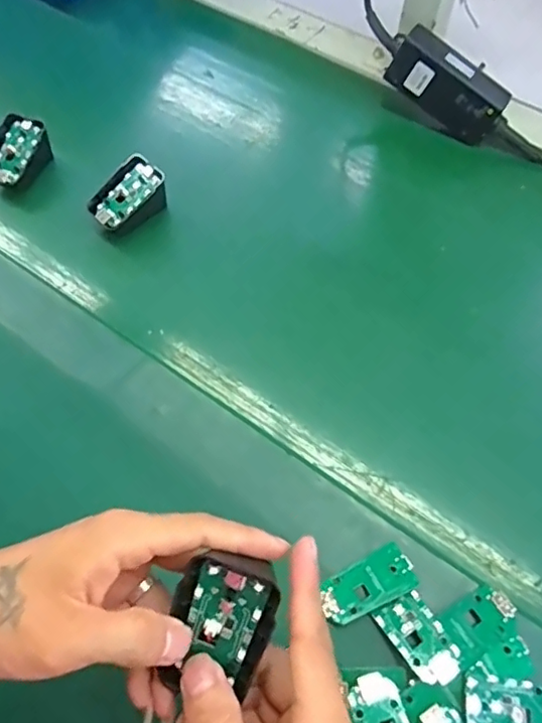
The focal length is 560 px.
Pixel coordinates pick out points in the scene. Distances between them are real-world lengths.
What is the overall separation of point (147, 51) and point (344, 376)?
0.48 metres

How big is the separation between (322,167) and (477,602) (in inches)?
19.88

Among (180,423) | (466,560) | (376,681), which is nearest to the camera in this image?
(376,681)

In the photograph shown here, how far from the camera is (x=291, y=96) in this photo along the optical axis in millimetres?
649

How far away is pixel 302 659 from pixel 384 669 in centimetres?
13.1

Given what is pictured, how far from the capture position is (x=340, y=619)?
1.157 ft

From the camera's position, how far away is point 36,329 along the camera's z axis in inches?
18.33

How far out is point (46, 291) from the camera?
0.48 meters

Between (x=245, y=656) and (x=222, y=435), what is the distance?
0.593ft

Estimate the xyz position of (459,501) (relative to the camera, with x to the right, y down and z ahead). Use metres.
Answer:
(0.230, 0.171, 0.684)

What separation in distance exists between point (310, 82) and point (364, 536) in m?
0.51

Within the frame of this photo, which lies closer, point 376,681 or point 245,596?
point 245,596

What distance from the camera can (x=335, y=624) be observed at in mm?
352

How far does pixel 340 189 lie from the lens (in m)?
0.69

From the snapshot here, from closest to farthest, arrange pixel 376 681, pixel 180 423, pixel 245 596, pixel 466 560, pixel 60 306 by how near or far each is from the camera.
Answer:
1. pixel 245 596
2. pixel 376 681
3. pixel 466 560
4. pixel 180 423
5. pixel 60 306

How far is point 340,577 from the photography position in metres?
0.36

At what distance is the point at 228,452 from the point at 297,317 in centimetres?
36.4

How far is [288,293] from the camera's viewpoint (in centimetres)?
73.9

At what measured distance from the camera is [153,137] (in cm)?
66.3

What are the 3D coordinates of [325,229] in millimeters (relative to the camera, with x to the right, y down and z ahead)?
(69, -167, 709)

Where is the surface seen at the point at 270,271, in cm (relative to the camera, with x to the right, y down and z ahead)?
(-0.1, -11.7, 72.8)

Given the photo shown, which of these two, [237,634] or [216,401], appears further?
[216,401]
